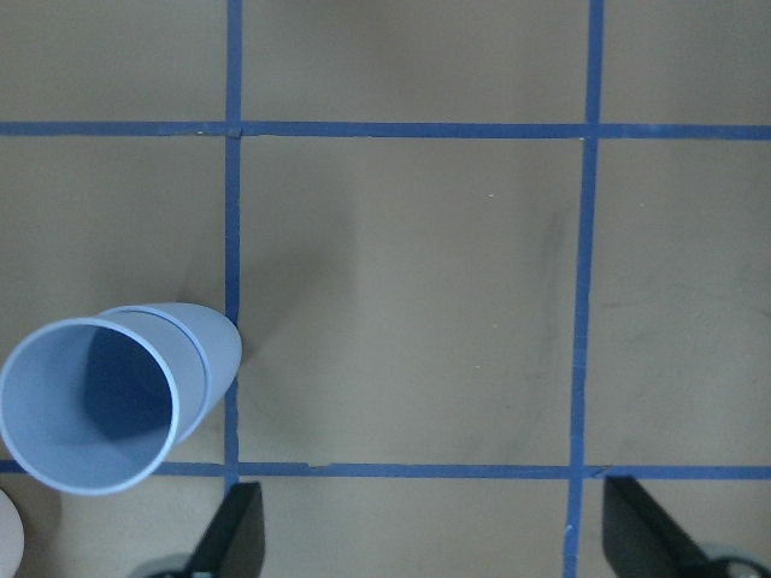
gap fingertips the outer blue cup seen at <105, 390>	241 mm
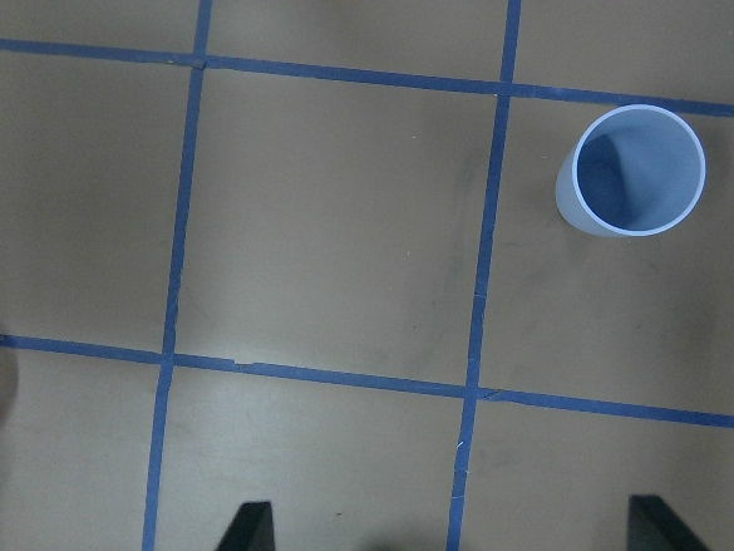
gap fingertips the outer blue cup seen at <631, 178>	347 mm
